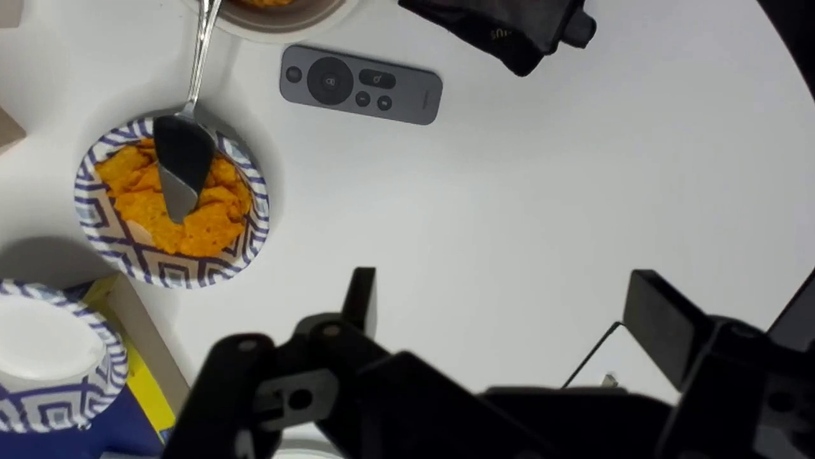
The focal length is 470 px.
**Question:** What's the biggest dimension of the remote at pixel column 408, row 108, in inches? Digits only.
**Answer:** 5.5

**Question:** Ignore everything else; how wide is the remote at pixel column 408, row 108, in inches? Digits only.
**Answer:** 1.9

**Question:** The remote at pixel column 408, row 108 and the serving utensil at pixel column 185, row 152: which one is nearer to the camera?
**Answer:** serving utensil

